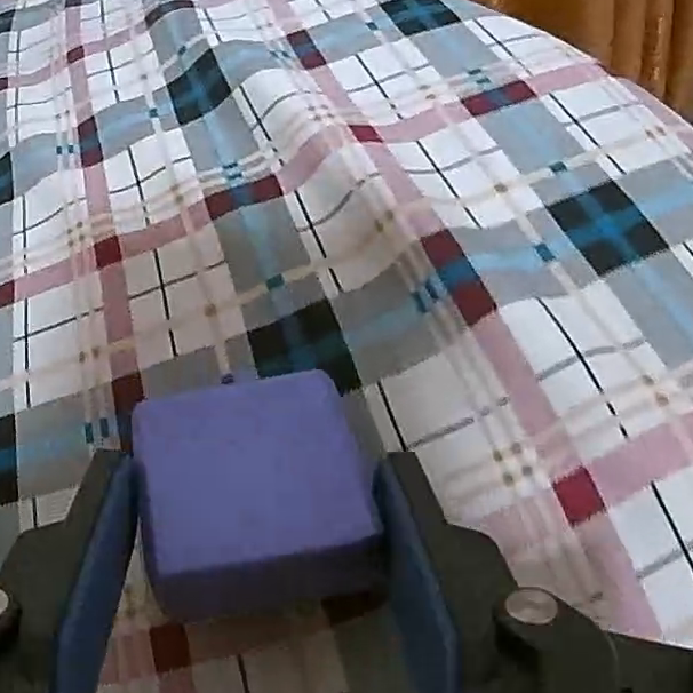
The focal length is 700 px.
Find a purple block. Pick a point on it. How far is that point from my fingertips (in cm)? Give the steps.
Where the fingertips would meet: at (255, 483), depth ≈ 12.9 cm
Purple block: at (257, 514), depth ≈ 10.7 cm
Ahead = object depth - fingertip depth = 10.7 - 12.9 = -2.2 cm
Right of the fingertips ≈ 0.0 cm
Down from the fingertips ≈ -0.1 cm
Total distance = √(ahead² + right² + down²) = √((-2.2)² + 0.0² + (-0.1)²) = 2.2 cm
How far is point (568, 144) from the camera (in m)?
0.166
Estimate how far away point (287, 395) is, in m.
0.125
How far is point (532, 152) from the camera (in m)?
0.167
